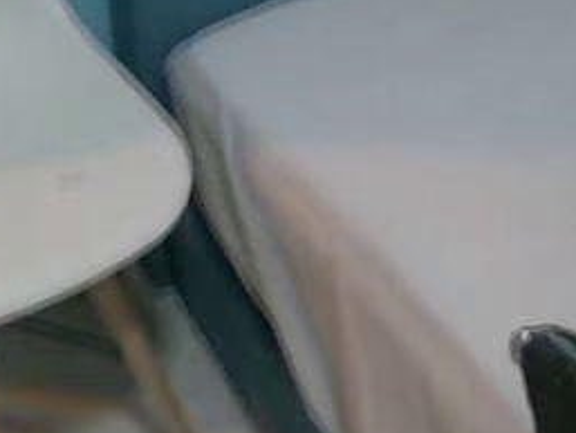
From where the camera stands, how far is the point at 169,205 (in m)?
0.772

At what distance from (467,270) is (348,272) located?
3.75 inches

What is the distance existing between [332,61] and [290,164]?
150 millimetres

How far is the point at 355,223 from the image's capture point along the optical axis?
71.3 cm

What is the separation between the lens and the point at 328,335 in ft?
2.463

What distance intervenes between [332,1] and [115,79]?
0.261 metres

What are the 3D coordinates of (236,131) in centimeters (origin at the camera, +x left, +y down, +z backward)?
(4.9, -7.8, -83.9)

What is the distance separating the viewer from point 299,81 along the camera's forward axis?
858 mm

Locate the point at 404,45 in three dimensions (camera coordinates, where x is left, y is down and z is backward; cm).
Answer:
(-10.9, -16.3, -89.3)

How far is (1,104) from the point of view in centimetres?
83.9

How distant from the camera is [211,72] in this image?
2.935 ft

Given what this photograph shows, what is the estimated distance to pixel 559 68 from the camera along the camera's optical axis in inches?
33.47

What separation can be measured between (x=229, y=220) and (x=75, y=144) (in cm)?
16.6

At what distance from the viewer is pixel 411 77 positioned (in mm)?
853

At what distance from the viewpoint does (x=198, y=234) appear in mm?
997

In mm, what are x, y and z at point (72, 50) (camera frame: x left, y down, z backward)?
(209, -161, -873)
